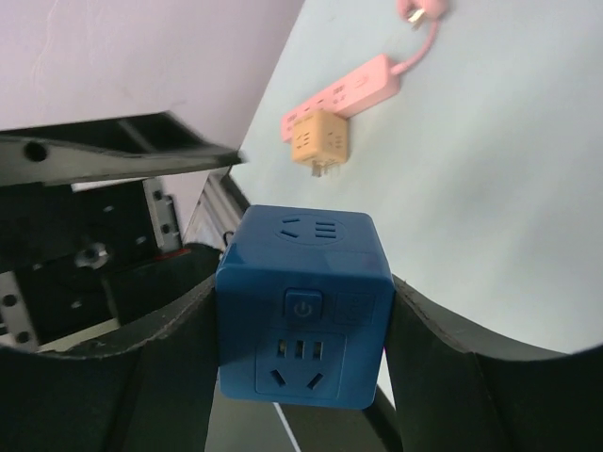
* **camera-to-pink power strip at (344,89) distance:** 46 cm
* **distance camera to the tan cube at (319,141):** 45 cm
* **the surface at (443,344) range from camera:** 8 cm
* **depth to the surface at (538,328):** 28 cm
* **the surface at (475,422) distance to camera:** 7 cm
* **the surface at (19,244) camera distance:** 18 cm
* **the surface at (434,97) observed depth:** 38 cm
